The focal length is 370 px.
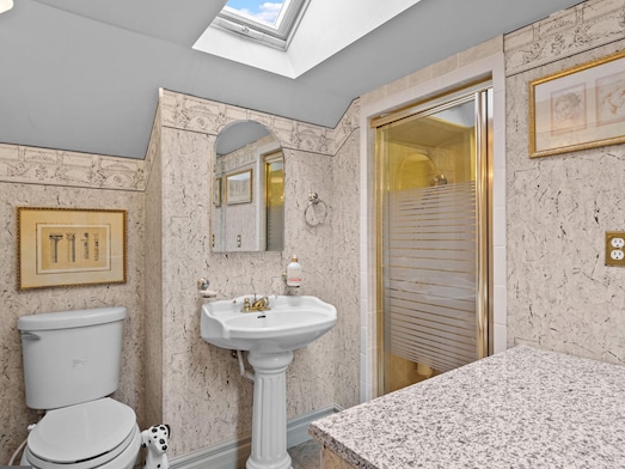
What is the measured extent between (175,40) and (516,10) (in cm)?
144

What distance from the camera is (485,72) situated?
1.62m

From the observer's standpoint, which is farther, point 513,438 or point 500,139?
point 500,139

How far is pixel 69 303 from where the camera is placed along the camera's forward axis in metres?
2.14

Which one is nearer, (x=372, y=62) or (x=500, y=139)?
(x=500, y=139)

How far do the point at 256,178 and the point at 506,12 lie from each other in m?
1.44

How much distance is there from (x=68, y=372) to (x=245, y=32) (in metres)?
1.92

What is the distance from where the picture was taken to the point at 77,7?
4.89 feet

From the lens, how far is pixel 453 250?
1809 mm

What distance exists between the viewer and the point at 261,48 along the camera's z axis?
6.60 feet

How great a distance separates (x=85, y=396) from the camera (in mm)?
1956

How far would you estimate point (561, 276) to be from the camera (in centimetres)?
136

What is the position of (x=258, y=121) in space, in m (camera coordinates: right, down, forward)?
(-0.31, -0.66, 2.20)

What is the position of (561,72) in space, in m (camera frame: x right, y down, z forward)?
(0.94, -0.61, 1.37)

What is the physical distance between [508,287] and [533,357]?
1.01 ft

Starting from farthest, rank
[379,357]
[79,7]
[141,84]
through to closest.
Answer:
[379,357], [141,84], [79,7]

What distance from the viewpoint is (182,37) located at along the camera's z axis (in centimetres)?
169

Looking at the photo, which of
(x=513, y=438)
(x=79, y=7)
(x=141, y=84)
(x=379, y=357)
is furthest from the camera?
(x=379, y=357)

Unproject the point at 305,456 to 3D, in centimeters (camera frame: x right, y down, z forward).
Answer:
(-4, 131, 219)

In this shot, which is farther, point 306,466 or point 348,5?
point 306,466

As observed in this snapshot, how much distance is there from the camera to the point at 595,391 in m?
0.99

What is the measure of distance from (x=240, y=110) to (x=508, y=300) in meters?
1.69

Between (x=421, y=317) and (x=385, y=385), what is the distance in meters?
0.54
